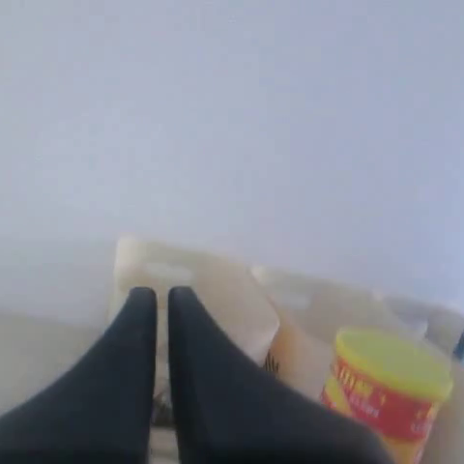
What is the lateral distance, with direction, from the gripper tips to the yellow tube? 12.7cm to the right
Would the yellow tube remain out ahead of the end effector after it moves 16cm forward? No
How much up or down, in end-effector terms, separates the jaws' aim from the yellow tube? 12.3cm down
